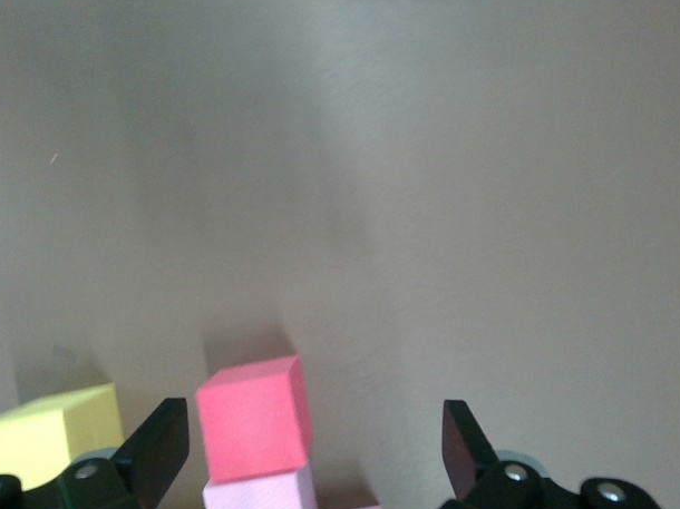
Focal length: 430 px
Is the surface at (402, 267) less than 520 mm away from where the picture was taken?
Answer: yes
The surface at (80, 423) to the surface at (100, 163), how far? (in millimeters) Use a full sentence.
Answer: The straight-line distance between the surface at (80, 423) and the surface at (100, 163) is 192 mm.
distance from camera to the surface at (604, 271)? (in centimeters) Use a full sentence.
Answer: The surface at (604, 271) is at a depth of 32.3 cm.
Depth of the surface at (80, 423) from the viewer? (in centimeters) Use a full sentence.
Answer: Seen from the camera, the surface at (80, 423) lies at a depth of 28.7 cm.
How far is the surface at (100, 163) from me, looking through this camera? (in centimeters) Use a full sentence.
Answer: From the viewpoint of this photo, the surface at (100, 163) is 33.7 cm away.
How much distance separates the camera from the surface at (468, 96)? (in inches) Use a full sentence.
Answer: Along the camera's viewing axis, the surface at (468, 96) is 13.0 in out.
